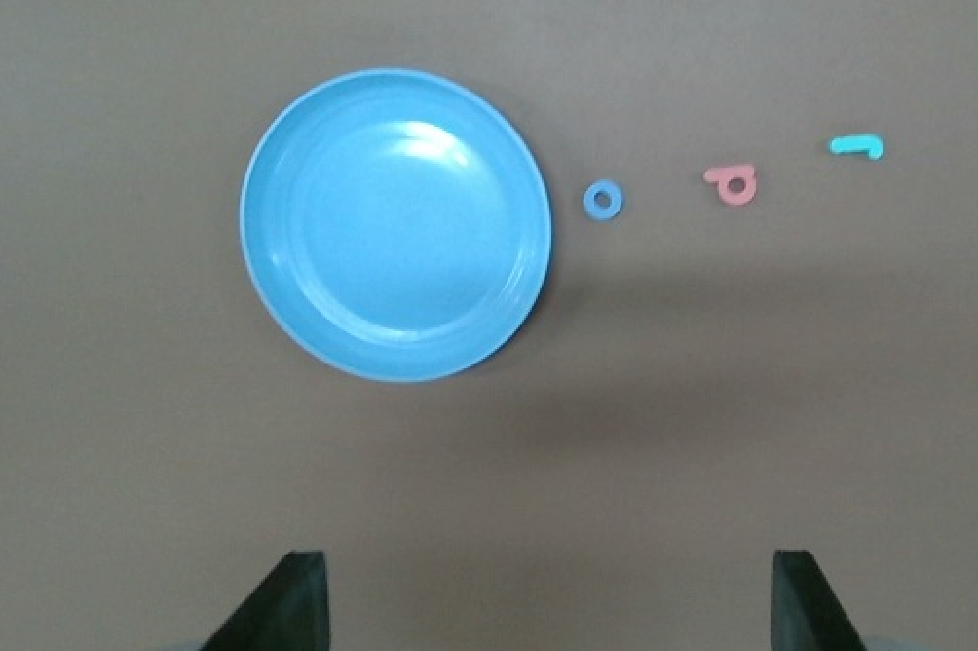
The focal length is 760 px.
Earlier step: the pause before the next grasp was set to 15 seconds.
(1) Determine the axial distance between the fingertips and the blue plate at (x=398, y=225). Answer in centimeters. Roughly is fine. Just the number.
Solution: 34
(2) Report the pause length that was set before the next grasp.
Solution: The pause was set to 15 seconds.
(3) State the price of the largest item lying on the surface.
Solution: Can't tell from the photo.
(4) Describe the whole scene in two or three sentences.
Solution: A round blue plate lies on a plain grayish-brown surface, with three small letter-like pieces to its right: a blue ring, a pink piece with a hole, and a turquoise hooked piece. Two dark gripper fingers show at the bottom edge of the view.
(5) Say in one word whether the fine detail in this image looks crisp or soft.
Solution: Soft
